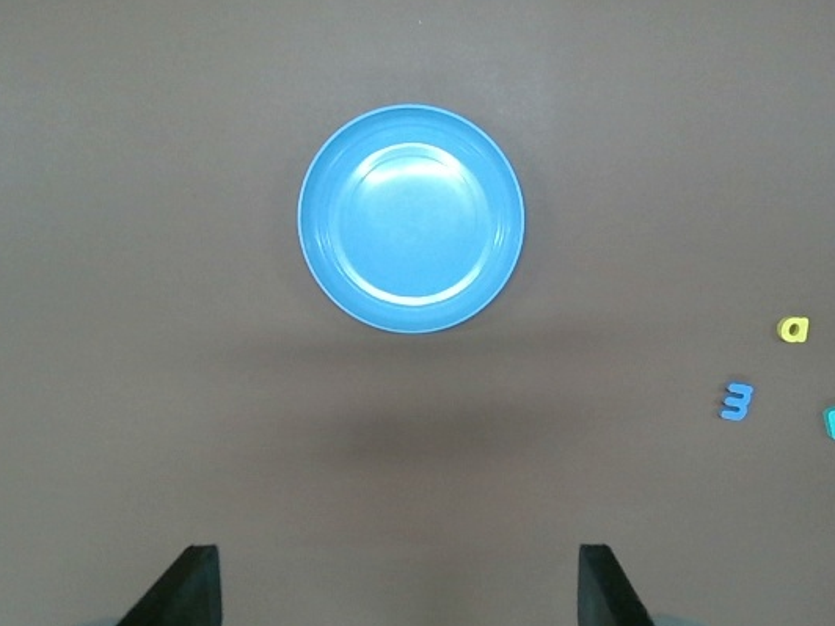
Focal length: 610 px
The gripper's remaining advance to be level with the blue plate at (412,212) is 40 cm.
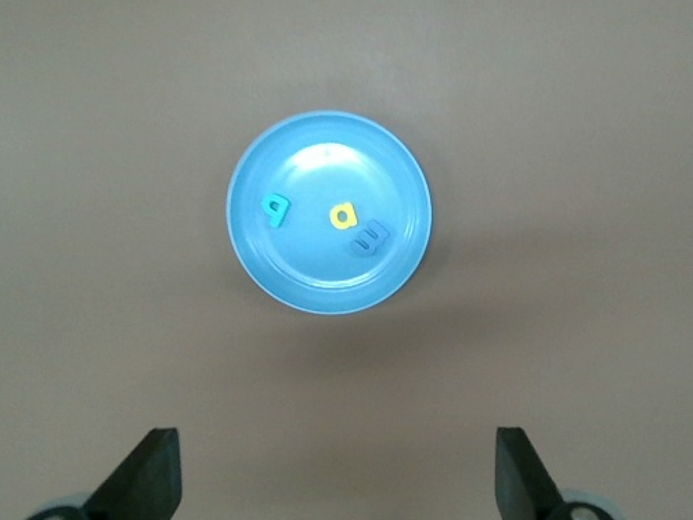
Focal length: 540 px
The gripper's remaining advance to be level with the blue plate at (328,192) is 38 cm.
